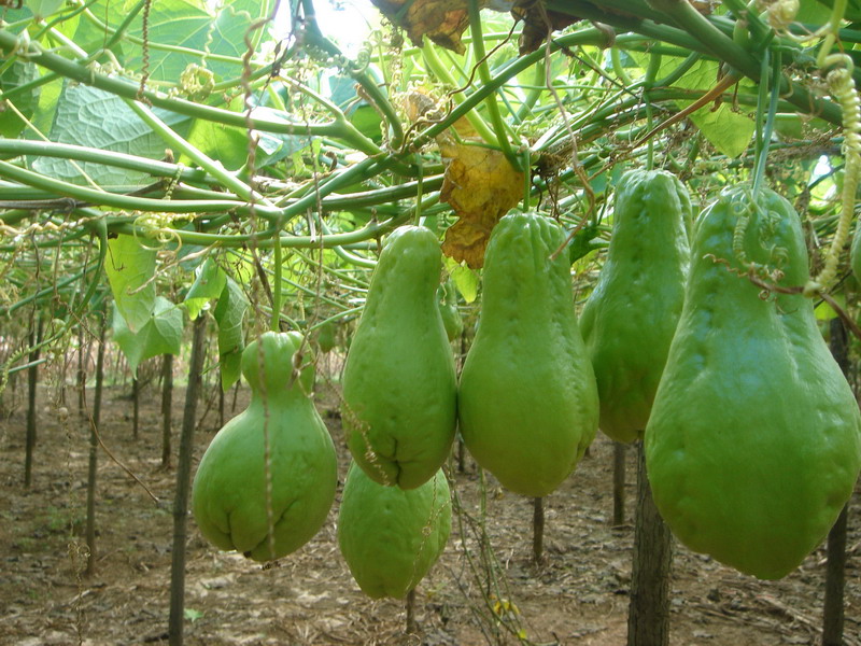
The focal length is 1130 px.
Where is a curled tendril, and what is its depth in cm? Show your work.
Location: (159, 228)
Endpoints: (135, 228), (178, 232)
Apparent size = √((178 - 135)² + (232 - 228)²) = 43 px
True size ≈ 3.0 cm
Depth = focal length × true size / apparent size = 1130 × 3.0 / 43 = 78.8 cm
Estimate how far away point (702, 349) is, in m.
0.56
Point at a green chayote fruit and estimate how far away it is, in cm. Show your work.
Location: (527, 362)
Endpoints: (525, 213), (530, 495)
Apparent size = √((530 - 525)² + (495 - 213)²) = 282 px
True size ≈ 15.3 cm
Depth = focal length × true size / apparent size = 1130 × 15.3 / 282 = 61.3 cm
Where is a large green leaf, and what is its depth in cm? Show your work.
Location: (100, 134)
Endpoints: (51, 129), (164, 144)
Apparent size = √((164 - 51)² + (144 - 129)²) = 114 px
True size ≈ 8.7 cm
Depth = focal length × true size / apparent size = 1130 × 8.7 / 114 = 86.2 cm
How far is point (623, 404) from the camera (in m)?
0.63
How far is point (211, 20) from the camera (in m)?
0.92
